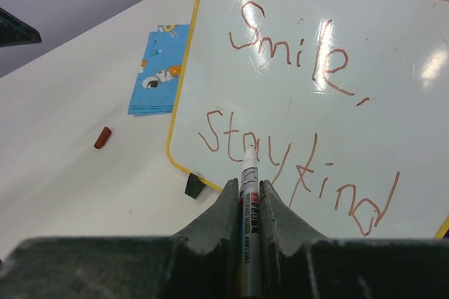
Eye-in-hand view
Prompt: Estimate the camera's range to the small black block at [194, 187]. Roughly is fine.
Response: ~39 cm.

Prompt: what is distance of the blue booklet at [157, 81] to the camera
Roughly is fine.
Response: ~57 cm.

